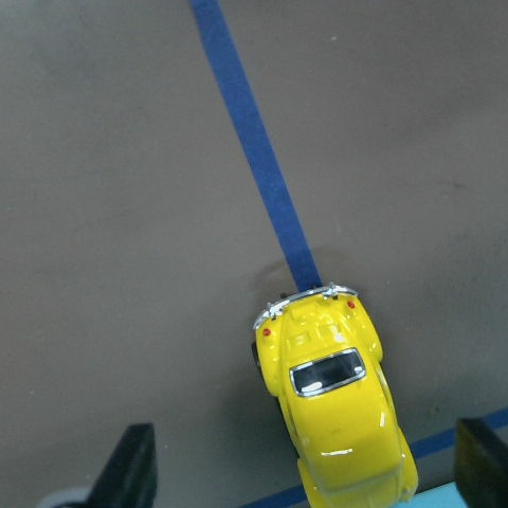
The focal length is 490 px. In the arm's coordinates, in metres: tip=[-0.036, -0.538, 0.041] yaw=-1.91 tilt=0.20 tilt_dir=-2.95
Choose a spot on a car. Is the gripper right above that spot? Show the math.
Car: at (316, 348)
Going straight down, the gripper lands at: (296, 410)
Gap right in the picture ≈ 0.008 m
Gap up in the picture ≈ 0.019 m
Picture right, in the arm's axes = (cos(yaw), sin(yaw)) = (cos(-1.91), sin(-1.91)) = (-0.333, -0.943)
Picture up, in the arm's axes = (-sin(yaw), cos(yaw)) = (0.943, -0.333)
Move = gap right · picture right + gap up · picture up = 0.008 · (-0.333, -0.943) + 0.019 · (0.943, -0.333) = (0.015, -0.014) m
Goal = tip + move = (-0.036, -0.538) + (0.015, -0.014) = (-0.021, -0.552) m
Length of the move = √(0.015² + (-0.014)²) = 0.021 m
Lined up (within 0.02 m)? 0.021 ≥ 0.02, so no
